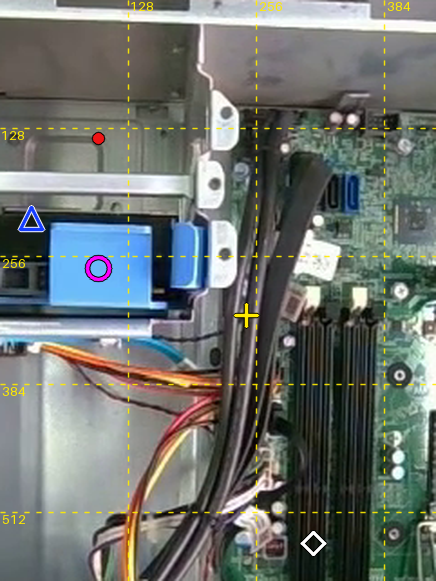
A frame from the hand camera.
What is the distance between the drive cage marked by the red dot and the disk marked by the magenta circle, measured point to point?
16.9 cm
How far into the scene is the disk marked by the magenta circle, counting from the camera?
18.4 cm
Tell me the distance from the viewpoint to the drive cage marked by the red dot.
33.8 cm
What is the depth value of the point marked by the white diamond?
32.1 cm
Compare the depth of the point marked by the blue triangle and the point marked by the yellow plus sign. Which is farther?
the point marked by the yellow plus sign
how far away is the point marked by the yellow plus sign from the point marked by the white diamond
12.9 cm
